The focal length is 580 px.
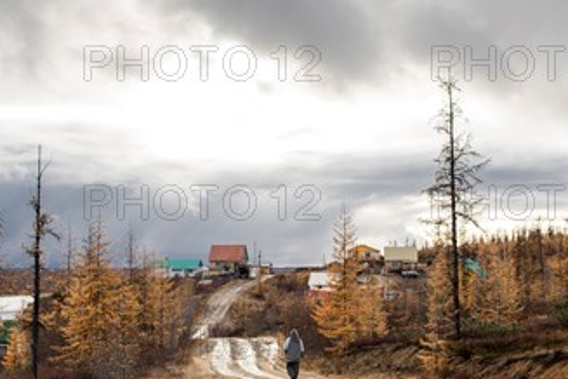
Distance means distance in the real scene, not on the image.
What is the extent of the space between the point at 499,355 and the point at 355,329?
1288 cm

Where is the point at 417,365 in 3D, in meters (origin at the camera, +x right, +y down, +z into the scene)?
(6.47, 8.62, 27.75)

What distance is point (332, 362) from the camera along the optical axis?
32439 millimetres

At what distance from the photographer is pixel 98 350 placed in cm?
3129

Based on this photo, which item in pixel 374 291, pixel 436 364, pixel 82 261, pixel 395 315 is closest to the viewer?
pixel 436 364

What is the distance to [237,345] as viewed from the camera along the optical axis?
44.1m

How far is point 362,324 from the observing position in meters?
43.7

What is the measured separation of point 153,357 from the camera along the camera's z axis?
36140 millimetres

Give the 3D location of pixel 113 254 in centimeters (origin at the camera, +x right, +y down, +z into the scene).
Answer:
(-1219, 472, 4051)

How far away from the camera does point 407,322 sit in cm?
6881

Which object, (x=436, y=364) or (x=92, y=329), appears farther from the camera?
(x=92, y=329)

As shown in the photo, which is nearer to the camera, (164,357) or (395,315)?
(164,357)

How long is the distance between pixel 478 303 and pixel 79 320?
136 ft

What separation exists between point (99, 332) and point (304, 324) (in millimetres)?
23156

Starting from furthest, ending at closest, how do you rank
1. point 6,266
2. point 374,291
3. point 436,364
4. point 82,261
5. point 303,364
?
point 374,291 → point 82,261 → point 303,364 → point 436,364 → point 6,266

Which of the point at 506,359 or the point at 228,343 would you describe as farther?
the point at 228,343

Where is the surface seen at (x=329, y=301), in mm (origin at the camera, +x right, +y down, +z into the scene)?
(3123, 7934, 40136)

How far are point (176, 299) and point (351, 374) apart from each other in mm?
35528

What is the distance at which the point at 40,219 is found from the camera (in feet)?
104

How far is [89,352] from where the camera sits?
3673 centimetres

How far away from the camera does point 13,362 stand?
148 feet

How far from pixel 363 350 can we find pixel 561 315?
1039 cm

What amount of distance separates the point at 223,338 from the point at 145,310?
24.8 feet
